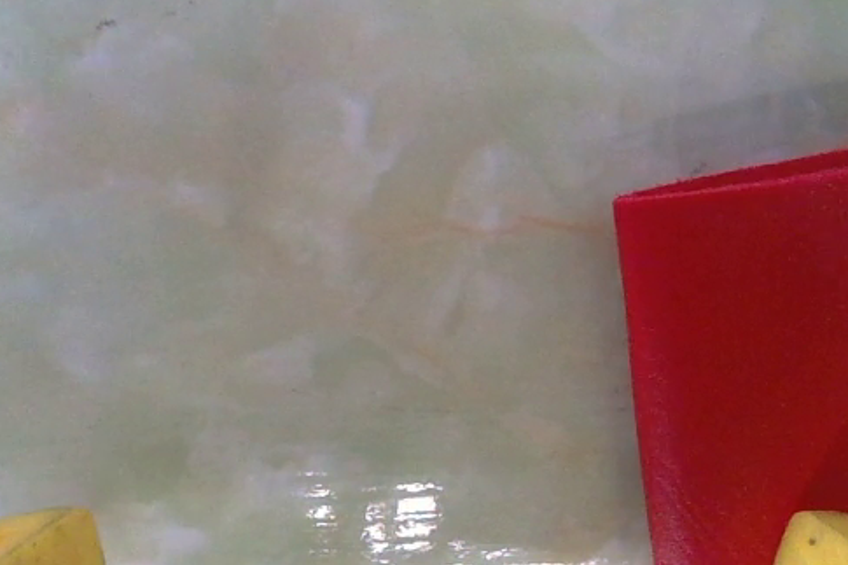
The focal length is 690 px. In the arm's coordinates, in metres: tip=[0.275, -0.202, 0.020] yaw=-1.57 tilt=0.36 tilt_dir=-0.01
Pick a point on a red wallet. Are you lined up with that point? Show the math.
Red wallet: at (810, 296)
Where the gripper would land: (439, 475)
Gap right in the image ≈ 0.045 m
Gap up in the image ≈ 0.030 m
Image right, in the arm's axes = (cos(yaw), sin(yaw)) = (cos(-1.57), sin(-1.57)) = (0.001, -1.000)
Image up, in the arm's axes = (-sin(yaw), cos(yaw)) = (1.000, 0.001)
Move = gap right * image right + gap up * image up = 0.045 * (0.001, -1.000) + 0.030 * (1.000, 0.001) = (0.030, -0.045) m
Target = tip + move = (0.275, -0.202) + (0.030, -0.045) = (0.305, -0.247) m
Distance to move = sqrt(0.030^2 + (-0.045)^2) = 0.054 m
Lined up (within 0.02 m)? 0.054 >= 0.02, so no
